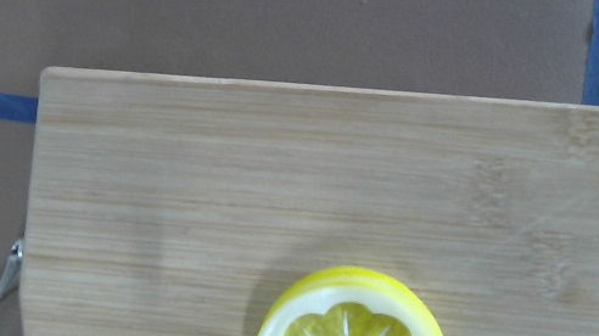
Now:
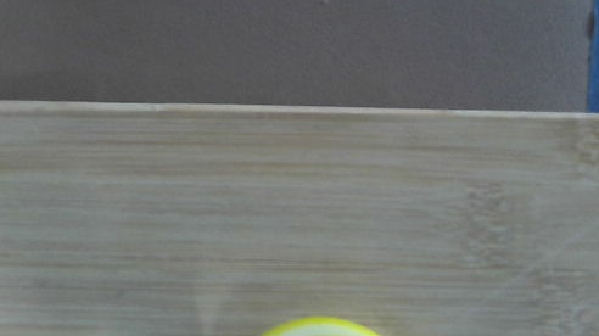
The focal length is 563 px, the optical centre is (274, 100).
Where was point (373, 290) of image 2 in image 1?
[392, 240]
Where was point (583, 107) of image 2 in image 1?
[579, 101]
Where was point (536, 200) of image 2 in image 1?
[532, 174]
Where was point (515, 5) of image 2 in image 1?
[525, 12]
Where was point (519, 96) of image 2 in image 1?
[524, 90]
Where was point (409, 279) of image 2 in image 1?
[423, 233]
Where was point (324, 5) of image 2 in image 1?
[363, 4]
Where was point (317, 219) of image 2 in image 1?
[349, 179]
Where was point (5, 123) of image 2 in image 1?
[99, 87]
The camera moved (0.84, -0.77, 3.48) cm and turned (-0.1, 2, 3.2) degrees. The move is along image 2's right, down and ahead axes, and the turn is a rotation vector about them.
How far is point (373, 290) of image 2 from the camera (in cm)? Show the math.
In image 1: (392, 240)
Lens distortion: small
With the camera's turn undone = (392, 240) rotated by (0.1, -2, -3.2) degrees = (379, 232)
Disparity in y = 232 - 290 = -58 px
Pixels from centre = 232 - 100 = 132 px
Depth = (focal length × move down - pixels from centre × move ahead) / disparity = (563 × (-0.77) - 132 × 3.48) / (-58) = (-433.51 - 459.36) / (-58) = -892.87 / (-58) = 15.4 cm
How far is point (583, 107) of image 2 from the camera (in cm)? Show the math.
In image 1: (579, 101)
Lens distortion: small
With the camera's turn undone = (579, 101) rotated by (0.1, -2, -3.2) degrees = (554, 84)
Disparity in x = 554 - 583 = -29 px
Pixels from centre = 554 - 274 = 280 px
Depth = (focal length × move right - pixels from centre × move ahead) / disparity = (563 × 0.84 - 280 × 3.48) / (-29) = (472.92 - 974.4) / (-29) = -501.48 / (-29) = 17.3 cm
